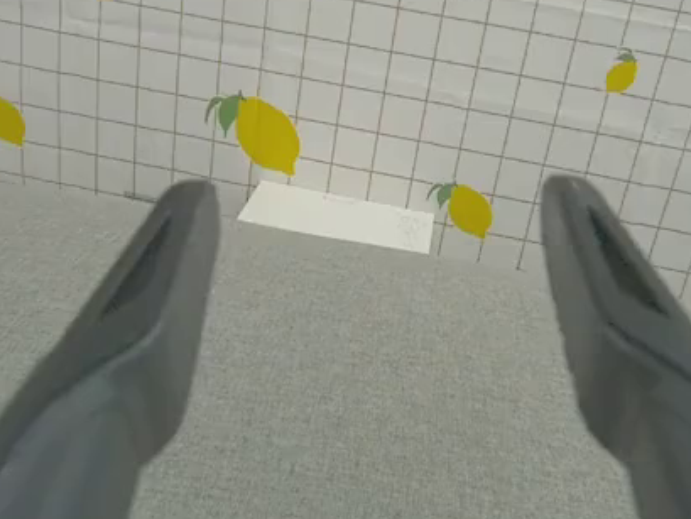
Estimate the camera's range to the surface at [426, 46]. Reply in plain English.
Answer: 92.9cm or so.
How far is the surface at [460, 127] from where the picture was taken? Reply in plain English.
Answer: About 97.1cm.
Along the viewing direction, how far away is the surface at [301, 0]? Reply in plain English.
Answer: Estimated at 92.4cm.
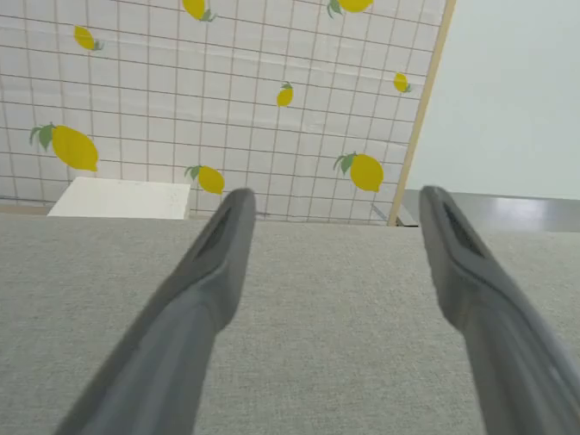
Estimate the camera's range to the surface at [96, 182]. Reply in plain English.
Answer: 87.3cm or so.
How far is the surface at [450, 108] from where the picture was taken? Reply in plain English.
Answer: About 107.8cm.
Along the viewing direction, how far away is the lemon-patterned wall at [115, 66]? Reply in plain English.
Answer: Estimated at 76.9cm.
